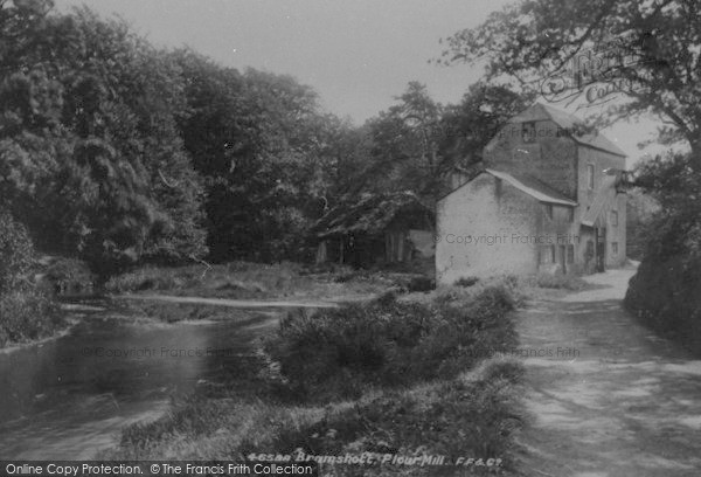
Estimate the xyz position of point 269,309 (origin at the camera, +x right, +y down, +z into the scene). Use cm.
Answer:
(-320, 278, 2539)

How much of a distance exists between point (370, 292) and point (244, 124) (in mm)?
14854

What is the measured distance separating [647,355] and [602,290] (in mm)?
12963

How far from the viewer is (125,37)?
2808 centimetres

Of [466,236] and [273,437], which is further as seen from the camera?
[466,236]

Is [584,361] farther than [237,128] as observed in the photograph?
No

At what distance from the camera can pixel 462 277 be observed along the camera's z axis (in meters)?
25.8

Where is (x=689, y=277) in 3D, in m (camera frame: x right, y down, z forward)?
(6.45, 0.74, 12.25)

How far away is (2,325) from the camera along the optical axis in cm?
1769

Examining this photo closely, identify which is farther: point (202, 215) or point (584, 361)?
point (202, 215)

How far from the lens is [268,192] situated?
39344 millimetres

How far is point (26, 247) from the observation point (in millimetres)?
19484

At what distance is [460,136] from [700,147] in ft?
80.8

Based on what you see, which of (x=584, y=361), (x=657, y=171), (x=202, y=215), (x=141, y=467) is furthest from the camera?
(x=202, y=215)

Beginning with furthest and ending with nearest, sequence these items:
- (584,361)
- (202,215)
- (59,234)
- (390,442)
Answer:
(202,215) → (59,234) → (584,361) → (390,442)

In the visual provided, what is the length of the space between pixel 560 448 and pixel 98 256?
86.3 feet

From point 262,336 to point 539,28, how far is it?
11.4m

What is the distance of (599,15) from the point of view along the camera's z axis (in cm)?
1106

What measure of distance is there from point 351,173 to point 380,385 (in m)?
33.4

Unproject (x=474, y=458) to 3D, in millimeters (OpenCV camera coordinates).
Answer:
(1133, 2005, 5867)

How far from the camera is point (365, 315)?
688 inches

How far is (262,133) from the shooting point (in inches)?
1503

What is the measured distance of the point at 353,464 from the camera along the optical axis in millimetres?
6430
